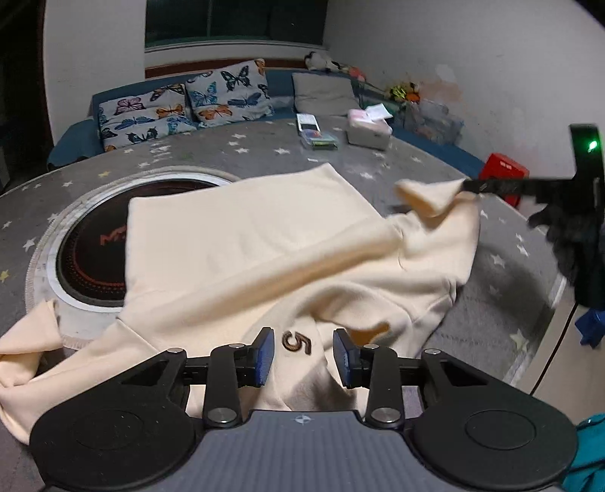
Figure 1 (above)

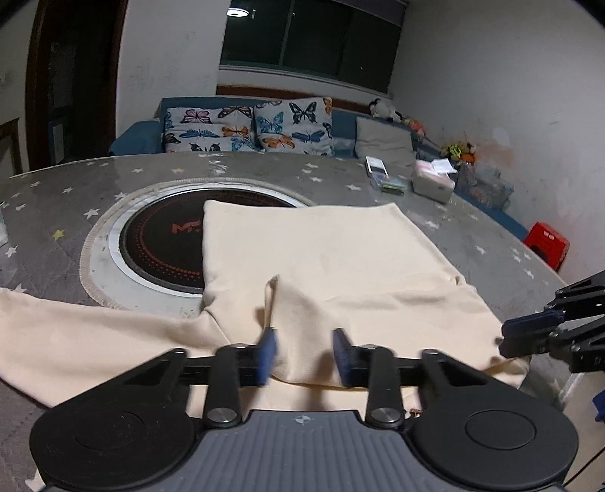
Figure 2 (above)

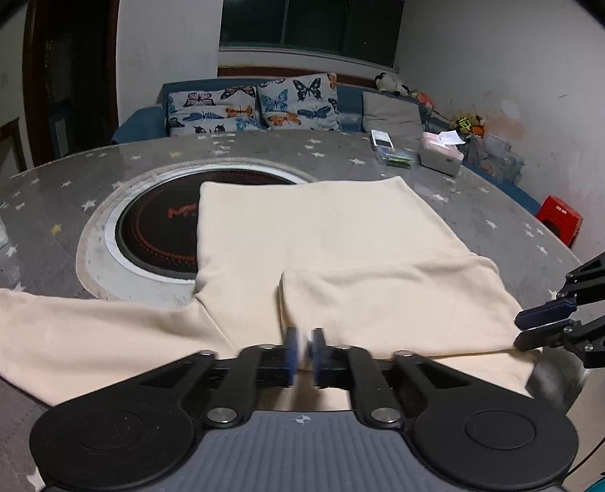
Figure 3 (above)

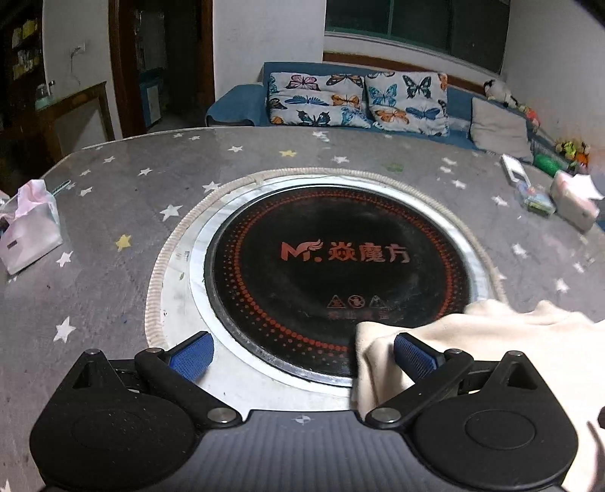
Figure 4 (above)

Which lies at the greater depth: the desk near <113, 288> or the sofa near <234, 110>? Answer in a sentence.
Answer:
My answer is the sofa.
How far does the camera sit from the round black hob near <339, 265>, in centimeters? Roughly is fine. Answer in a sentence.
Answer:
It's roughly 23 cm from the lens.
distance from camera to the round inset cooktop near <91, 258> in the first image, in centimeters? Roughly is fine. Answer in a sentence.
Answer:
The depth is 24 cm.
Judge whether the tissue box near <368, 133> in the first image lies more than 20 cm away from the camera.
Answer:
yes
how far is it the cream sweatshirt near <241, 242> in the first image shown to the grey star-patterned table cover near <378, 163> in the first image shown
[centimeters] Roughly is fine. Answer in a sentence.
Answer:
They're about 33 cm apart.
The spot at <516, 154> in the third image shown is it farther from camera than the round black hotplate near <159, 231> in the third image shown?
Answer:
yes
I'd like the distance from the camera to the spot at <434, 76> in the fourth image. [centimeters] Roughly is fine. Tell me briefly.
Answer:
Around 147 cm.
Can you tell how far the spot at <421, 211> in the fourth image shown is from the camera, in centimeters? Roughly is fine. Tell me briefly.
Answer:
Approximately 29 cm.
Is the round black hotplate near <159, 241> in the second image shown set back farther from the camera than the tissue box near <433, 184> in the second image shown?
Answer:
no
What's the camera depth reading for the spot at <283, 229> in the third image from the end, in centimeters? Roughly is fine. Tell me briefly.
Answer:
Around 32 cm.
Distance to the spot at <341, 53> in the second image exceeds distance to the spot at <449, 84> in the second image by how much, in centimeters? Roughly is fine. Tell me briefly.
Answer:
by 38 cm
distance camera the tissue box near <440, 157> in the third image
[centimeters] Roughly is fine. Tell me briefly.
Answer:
About 49 cm from the camera.
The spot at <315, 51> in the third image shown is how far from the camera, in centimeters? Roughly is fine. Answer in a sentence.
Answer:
That's 228 cm.
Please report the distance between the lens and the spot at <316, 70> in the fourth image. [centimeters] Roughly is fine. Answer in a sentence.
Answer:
It's about 153 cm away.
